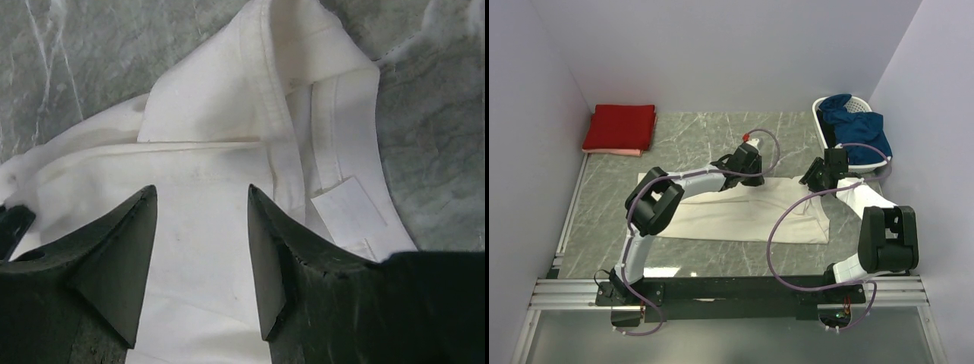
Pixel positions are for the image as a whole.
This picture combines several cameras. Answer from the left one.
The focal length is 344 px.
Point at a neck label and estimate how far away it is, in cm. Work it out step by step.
Location: (347, 207)
Endpoints: (334, 188), (364, 240)
Apparent span = √((364 - 334)² + (240 - 188)²) = 60 px
True span ≈ 3.1 cm
Distance = focal length · true span / apparent span = 344 · 3.1 / 60 = 17.8 cm
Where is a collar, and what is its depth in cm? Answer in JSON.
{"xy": [276, 102], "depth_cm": 14.6}
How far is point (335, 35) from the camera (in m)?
0.140
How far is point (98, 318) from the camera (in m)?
0.077
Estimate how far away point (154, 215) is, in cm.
14.4
